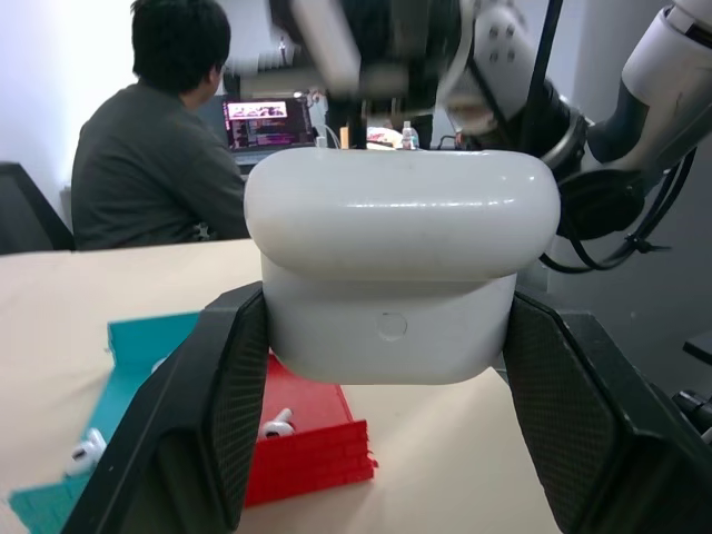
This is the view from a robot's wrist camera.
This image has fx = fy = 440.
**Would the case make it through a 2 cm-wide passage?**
nope

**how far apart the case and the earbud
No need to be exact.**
23 cm

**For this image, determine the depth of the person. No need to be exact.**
86 cm

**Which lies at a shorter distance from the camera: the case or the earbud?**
the case

